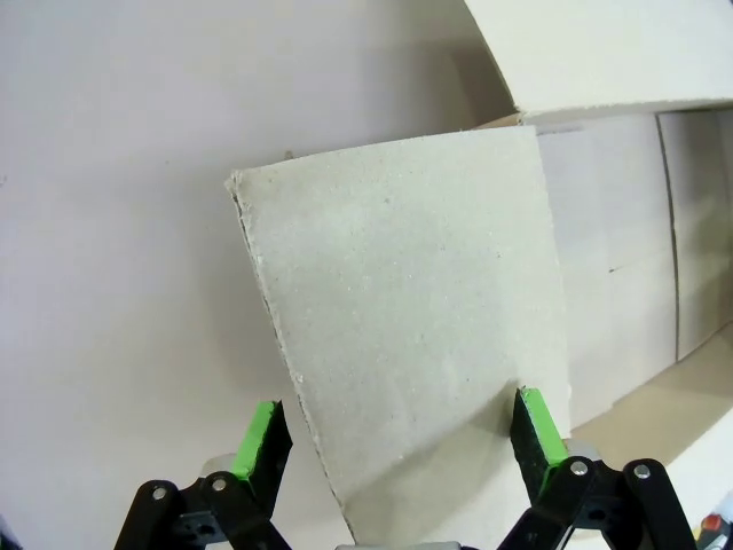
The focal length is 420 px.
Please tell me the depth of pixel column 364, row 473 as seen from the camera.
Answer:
0.125 m
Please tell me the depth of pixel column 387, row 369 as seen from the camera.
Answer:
0.122 m
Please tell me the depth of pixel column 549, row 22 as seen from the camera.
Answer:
0.165 m
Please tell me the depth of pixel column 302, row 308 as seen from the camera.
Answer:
0.112 m
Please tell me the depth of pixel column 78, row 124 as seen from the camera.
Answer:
0.197 m
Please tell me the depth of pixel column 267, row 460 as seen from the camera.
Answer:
0.113 m
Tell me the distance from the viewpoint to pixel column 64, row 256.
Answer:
0.209 m
